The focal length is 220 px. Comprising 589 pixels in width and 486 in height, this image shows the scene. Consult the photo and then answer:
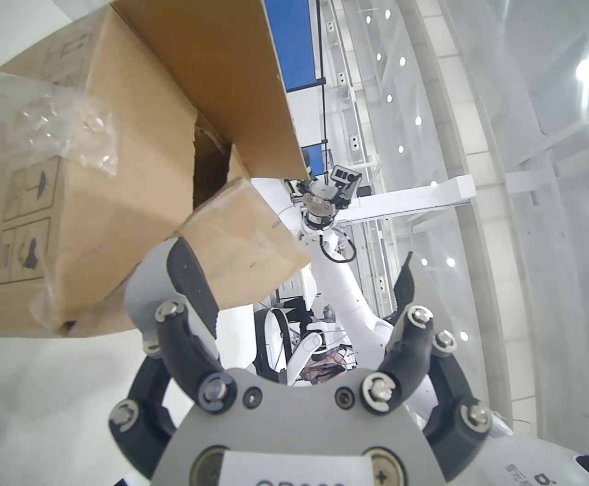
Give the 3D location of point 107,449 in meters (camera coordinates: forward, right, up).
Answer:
(0.230, -0.228, -0.244)

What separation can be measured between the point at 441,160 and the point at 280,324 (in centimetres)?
747.2

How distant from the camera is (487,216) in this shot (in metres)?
5.808

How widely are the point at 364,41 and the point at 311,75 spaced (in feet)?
25.654

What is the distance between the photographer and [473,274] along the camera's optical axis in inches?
255.20

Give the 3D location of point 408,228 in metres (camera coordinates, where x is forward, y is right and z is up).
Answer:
(8.878, 4.378, 0.583)

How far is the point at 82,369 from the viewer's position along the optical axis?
229 millimetres

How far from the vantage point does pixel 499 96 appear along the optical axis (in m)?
5.393

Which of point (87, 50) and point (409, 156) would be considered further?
point (409, 156)

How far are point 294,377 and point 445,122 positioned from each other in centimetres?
823.6

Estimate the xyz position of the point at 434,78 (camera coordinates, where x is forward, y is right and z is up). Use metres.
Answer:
(6.558, 4.215, 5.186)

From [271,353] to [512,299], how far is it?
689.7 cm

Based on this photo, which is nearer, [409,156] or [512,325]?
[512,325]

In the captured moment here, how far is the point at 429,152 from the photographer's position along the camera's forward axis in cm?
723.7

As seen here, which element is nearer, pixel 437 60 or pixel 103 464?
pixel 103 464

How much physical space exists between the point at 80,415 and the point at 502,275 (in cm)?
780.8

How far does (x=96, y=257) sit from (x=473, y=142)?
8265 mm

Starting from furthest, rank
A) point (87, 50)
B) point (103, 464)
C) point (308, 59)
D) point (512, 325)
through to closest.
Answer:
point (512, 325) → point (308, 59) → point (103, 464) → point (87, 50)

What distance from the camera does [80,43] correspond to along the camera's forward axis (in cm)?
12.0

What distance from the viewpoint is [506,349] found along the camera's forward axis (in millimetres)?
5287

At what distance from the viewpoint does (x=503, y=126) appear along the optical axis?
18.146 ft

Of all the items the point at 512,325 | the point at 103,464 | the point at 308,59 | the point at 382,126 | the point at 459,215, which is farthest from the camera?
the point at 382,126

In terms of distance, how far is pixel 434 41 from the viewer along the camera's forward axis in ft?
20.100
